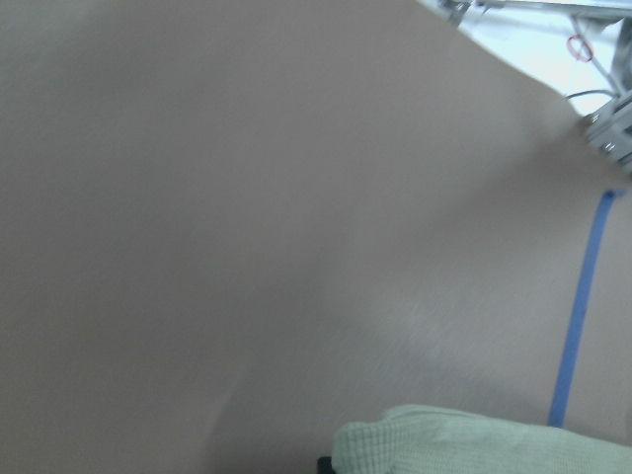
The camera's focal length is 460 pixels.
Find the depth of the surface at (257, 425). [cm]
about 20.9 centimetres
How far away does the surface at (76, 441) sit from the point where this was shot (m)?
about 0.186 metres
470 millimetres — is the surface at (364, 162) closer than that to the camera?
yes
